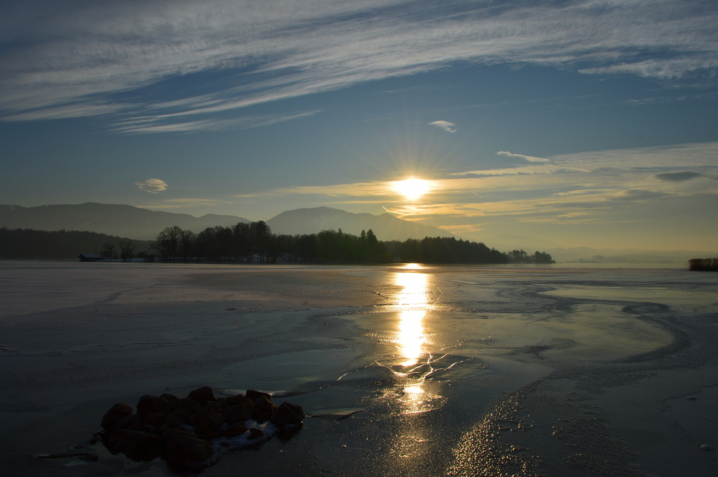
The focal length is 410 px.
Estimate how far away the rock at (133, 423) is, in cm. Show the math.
Opposite edges: (115, 426), (150, 429)
Actual size: about 37.6 cm
Size in the image = sqrt((150 - 115)^2 + (429 - 426)^2) = 35 px
Distance = focal length * actual size / size in the image = 410 * 37.6 / 35 = 440.5 cm
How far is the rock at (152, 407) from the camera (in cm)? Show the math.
Opposite edges: (136, 408), (168, 408)
Actual size: about 36.2 cm
Size in the image = 168 - 136 = 32 px
Distance = focal length * actual size / size in the image = 410 * 36.2 / 32 = 463.8 cm
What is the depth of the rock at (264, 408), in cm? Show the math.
Opposite edges: (254, 403), (272, 414)
Actual size: about 25.1 cm
Size in the image = sqrt((272 - 254)^2 + (414 - 403)^2) = 21 px
Distance = focal length * actual size / size in the image = 410 * 25.1 / 21 = 490.0 cm
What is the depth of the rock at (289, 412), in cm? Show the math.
Opposite edges: (272, 416), (304, 416)
Actual size: about 36.6 cm
Size in the image = 304 - 272 = 32 px
Distance = focal length * actual size / size in the image = 410 * 36.6 / 32 = 468.9 cm
